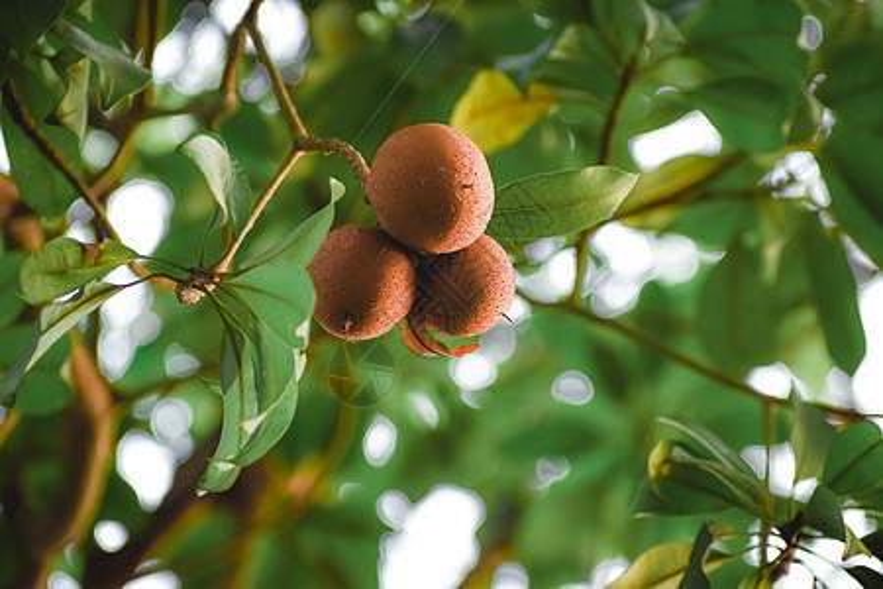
The longest visible dimension of the fruit stem at (258, 211) is 71 millimetres.
The physical width of the brown branch at (693, 364) comes out to 6 millimetres.
The true length of the green leaf at (259, 364), not its pixel size, is 104 millimetres.
Measured from the camera, the farther of the brown branch at (693, 364) and the sapodilla fruit at (430, 189) is the brown branch.
The physical width of the sapodilla fruit at (430, 189) comes out to 59 millimetres.
Width-wise, the background leaf at (558, 203) comes in at 30 millimetres.
The fruit cluster is roughly 98 millimetres across.
